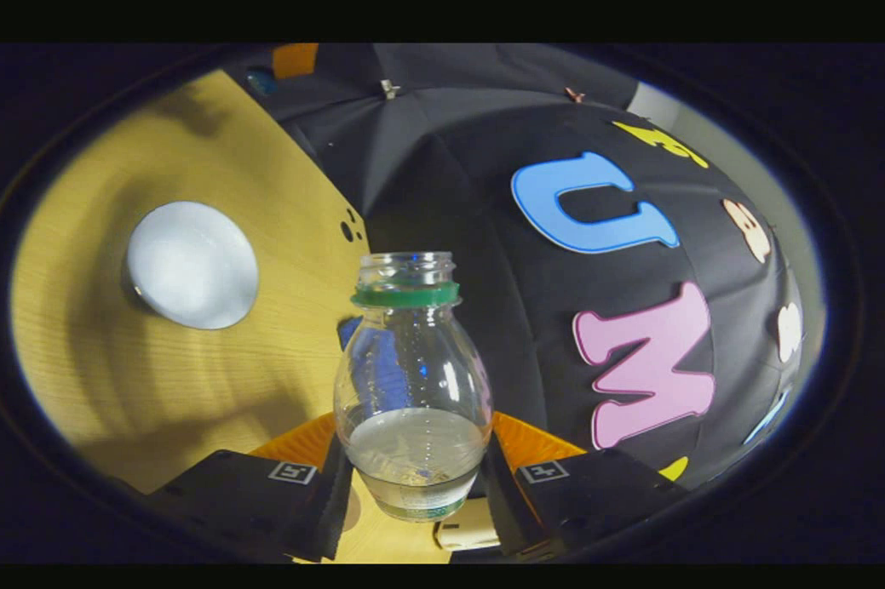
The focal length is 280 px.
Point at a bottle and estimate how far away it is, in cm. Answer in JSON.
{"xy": [411, 387], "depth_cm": 8.9}
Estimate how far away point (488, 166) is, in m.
0.54
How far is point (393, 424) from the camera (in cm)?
8.9
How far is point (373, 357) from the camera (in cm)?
9.2
